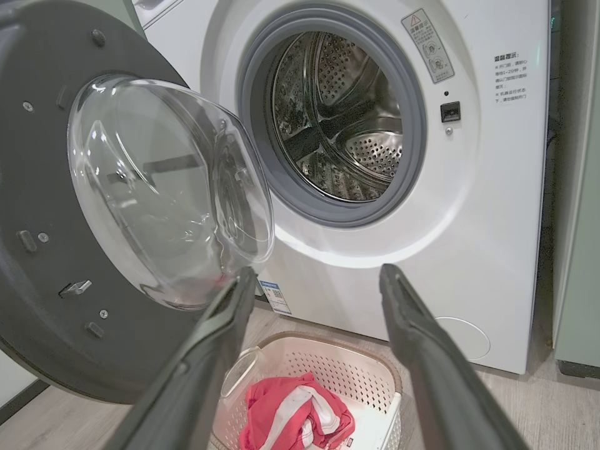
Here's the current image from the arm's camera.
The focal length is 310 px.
Tell me the distance from the camera to the spot at pixel column 90, row 234. Answer in mm. Answer in JSON. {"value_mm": 266}
the spot at pixel column 95, row 64 further from lens than the spot at pixel column 470, row 230
Answer in JSON. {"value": false}
Please determine whether the spot at pixel column 404, row 421 is closer to the camera than the spot at pixel column 58, row 320. Answer in JSON. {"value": false}
depth of the spot at pixel column 519, row 370
Answer in mm. Answer in JSON. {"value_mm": 501}
